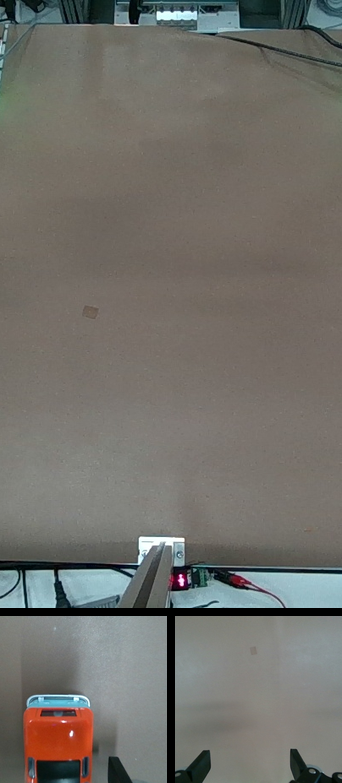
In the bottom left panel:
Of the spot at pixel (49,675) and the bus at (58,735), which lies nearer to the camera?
The bus at (58,735)
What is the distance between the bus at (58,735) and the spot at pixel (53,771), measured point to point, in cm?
2.4 cm
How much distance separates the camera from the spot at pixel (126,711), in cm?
17.6 cm
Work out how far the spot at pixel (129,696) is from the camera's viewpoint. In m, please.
0.173 m
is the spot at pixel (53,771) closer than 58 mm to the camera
No
